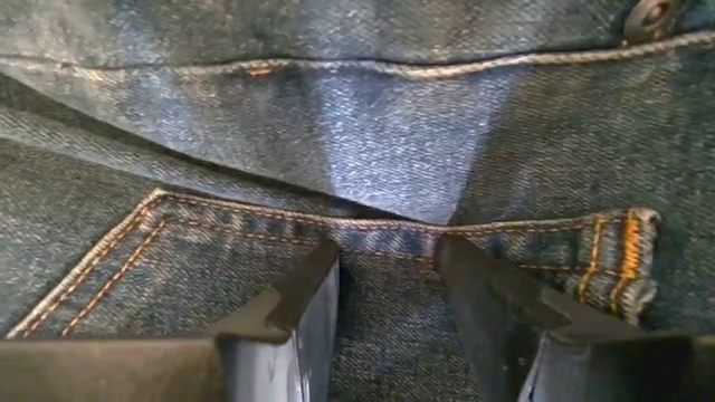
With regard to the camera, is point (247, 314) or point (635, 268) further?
point (635, 268)

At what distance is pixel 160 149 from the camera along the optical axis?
111 millimetres

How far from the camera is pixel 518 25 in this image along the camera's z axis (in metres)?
0.09

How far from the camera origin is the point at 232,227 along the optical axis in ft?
0.37

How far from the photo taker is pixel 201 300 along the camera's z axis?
0.11 metres

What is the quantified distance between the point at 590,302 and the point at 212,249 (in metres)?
0.11

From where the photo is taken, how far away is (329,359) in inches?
3.52

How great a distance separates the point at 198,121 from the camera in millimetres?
107

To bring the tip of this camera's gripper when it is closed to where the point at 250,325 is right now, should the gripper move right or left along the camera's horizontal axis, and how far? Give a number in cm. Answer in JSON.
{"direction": "left", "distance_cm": 2.8}

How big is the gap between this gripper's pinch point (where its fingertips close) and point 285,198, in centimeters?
3.8

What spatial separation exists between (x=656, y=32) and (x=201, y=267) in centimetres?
13.8

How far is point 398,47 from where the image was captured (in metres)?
0.09

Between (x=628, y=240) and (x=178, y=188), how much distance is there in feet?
0.43

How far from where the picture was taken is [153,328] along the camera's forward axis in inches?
4.22

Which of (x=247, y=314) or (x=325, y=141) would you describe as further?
(x=325, y=141)

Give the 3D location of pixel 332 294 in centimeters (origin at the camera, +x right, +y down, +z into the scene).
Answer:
(-0.6, 2.2, 8.8)

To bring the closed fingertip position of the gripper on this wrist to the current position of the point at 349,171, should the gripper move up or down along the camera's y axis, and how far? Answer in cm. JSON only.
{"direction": "up", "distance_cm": 2.7}

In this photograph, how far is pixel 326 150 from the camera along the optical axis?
103 millimetres

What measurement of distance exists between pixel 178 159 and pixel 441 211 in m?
0.08

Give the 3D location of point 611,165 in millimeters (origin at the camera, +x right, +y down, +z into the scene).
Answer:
(68, -10, 96)

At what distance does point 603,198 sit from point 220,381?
0.340 ft

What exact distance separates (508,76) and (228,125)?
7.9cm

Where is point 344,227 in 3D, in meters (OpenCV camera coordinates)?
(-0.004, 0.007, 0.108)

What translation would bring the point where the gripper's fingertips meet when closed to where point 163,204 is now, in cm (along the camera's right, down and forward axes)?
(-7.2, -1.8, 0.5)
